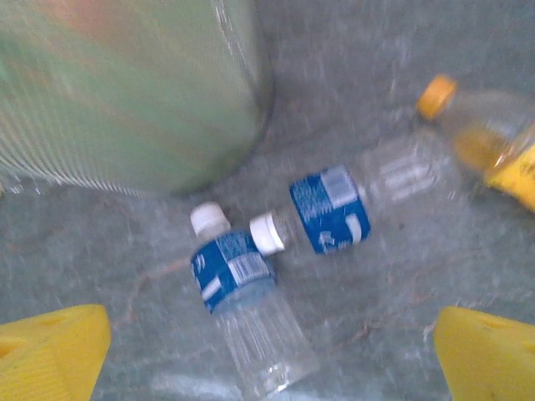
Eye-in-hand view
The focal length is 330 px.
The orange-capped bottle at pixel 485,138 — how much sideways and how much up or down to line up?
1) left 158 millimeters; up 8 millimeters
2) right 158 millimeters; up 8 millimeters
2) right 158 millimeters; up 8 millimeters
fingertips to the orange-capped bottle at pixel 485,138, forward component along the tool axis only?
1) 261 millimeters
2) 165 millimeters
2) 165 millimeters
